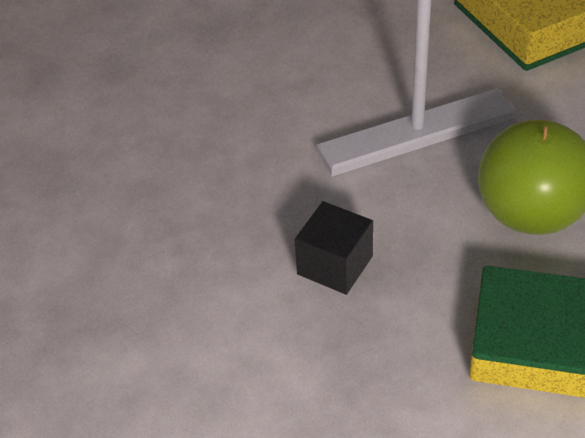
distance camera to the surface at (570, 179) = 70.6 centimetres.
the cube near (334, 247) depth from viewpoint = 70.8 centimetres.
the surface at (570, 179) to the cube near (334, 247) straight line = 16.6 centimetres.
